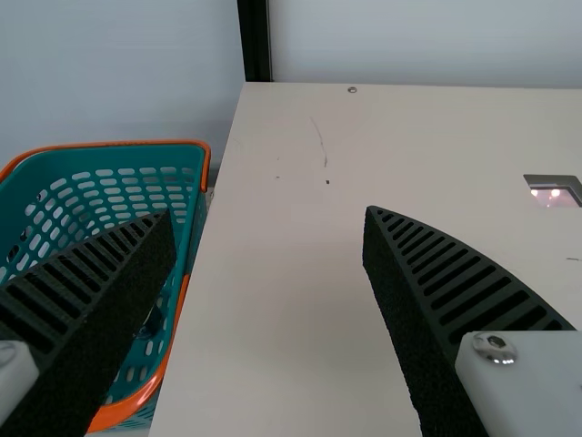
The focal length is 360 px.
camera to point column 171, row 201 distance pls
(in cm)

about 60.6cm

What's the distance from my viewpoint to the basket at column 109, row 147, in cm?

about 53.5cm

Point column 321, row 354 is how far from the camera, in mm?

about 283mm

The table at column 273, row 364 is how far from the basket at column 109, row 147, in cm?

about 42.6cm

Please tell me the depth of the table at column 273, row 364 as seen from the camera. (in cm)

about 27.8cm

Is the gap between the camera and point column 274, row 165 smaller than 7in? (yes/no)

no

